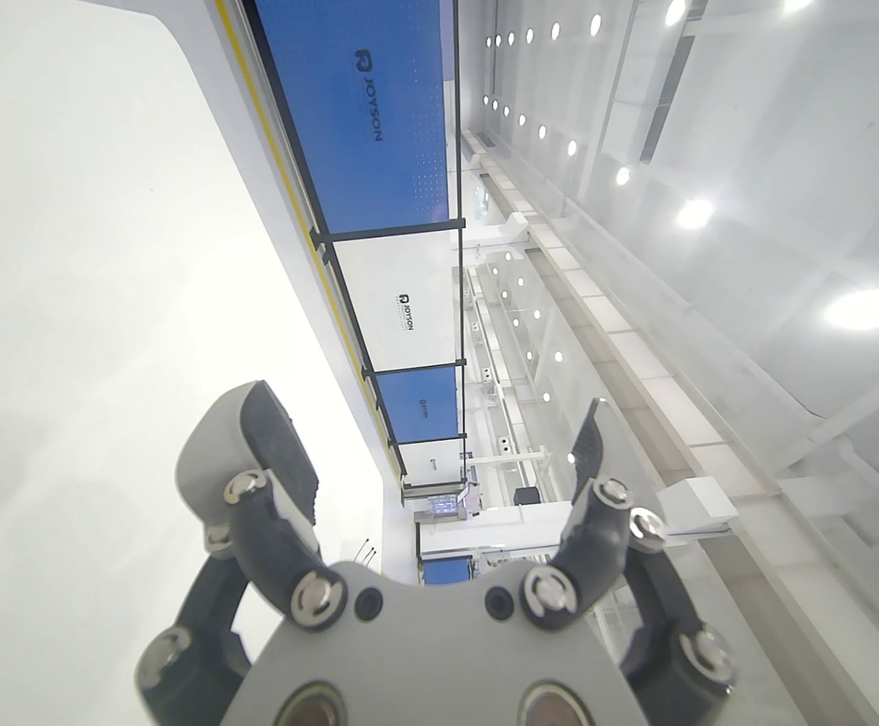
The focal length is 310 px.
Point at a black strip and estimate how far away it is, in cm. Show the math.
Pixel: (431, 225)
Endpoints: (315, 238), (465, 222)
Apparent span = sqrt((465 - 315)^2 + (238 - 222)^2) = 151 px
Actual span: about 97.2 cm
Depth = focal length * actual span / apparent span = 310 * 97.2 / 151 = 199.5 cm
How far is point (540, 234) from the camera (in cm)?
516.2
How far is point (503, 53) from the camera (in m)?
5.80
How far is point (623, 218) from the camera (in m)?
3.74
